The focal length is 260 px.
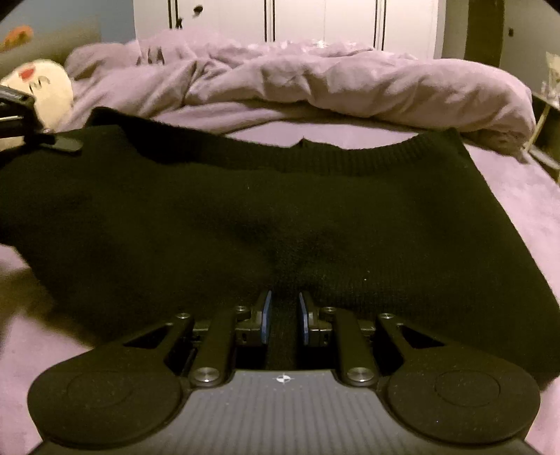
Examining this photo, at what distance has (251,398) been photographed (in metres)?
0.049

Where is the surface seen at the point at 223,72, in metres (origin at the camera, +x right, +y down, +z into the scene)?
(-0.129, -0.352, 0.466)

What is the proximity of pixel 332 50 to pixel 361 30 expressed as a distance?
46.07 inches

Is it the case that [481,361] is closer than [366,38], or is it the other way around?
[481,361]

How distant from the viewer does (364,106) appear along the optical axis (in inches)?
16.47

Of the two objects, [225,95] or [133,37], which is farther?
[133,37]

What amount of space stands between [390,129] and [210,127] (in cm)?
33.2

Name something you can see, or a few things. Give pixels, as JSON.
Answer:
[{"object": "black sweater", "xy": [280, 217]}, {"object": "bed", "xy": [517, 209]}]

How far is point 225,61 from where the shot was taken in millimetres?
556

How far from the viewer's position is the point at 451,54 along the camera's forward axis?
221.6 centimetres

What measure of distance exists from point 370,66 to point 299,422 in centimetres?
51.1

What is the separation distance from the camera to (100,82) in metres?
0.431

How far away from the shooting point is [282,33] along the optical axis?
1440 millimetres

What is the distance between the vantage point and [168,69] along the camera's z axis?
0.426m

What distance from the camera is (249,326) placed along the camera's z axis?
0.094 m

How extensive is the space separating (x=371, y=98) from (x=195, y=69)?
0.359m

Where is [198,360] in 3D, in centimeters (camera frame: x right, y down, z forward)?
(-2.3, 3.3, 6.1)

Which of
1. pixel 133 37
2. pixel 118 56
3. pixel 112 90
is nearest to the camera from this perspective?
pixel 112 90
